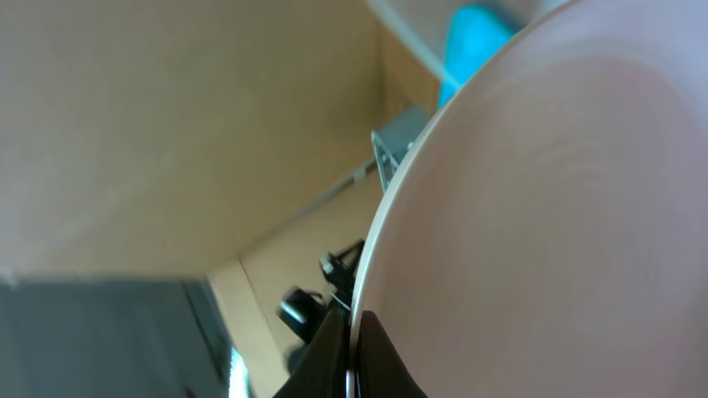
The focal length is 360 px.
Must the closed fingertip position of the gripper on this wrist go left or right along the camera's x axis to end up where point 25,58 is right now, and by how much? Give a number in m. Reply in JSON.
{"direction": "left", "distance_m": 0.331}

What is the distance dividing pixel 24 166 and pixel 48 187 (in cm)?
5.4

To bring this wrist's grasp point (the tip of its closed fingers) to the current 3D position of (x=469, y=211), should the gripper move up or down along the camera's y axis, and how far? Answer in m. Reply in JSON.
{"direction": "up", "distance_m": 0.031}

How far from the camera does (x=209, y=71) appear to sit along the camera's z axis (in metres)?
0.512

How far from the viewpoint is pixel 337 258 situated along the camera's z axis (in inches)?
27.44

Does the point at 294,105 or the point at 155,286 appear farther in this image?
the point at 155,286

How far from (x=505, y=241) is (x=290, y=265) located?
121.0cm

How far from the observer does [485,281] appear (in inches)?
4.34

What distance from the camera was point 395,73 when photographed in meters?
0.721

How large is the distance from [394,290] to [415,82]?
23.73 inches

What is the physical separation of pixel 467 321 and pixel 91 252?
2.554 ft

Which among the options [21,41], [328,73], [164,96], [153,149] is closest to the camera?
[21,41]

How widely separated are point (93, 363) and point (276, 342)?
201.2 centimetres

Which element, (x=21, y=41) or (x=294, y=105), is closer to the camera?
(x=21, y=41)

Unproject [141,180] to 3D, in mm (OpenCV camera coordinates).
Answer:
(-355, -28, 604)

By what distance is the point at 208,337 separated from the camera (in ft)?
9.933

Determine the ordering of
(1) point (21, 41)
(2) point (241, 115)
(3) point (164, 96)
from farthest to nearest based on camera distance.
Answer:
(2) point (241, 115)
(3) point (164, 96)
(1) point (21, 41)

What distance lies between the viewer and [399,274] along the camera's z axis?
104 mm

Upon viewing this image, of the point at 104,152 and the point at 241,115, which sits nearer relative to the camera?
the point at 104,152

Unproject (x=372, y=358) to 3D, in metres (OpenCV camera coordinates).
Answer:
(0.004, 0.030, 0.066)

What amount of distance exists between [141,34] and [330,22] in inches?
11.15

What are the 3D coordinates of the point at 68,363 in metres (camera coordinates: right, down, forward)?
(-1.816, 1.066, 2.281)

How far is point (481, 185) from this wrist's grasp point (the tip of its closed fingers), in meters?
0.055

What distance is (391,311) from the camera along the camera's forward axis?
0.346 feet

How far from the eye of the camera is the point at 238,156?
724mm

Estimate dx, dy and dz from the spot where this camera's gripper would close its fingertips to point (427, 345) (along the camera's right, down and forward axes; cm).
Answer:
(2.4, 1.1, 1.5)

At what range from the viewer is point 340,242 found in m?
1.273
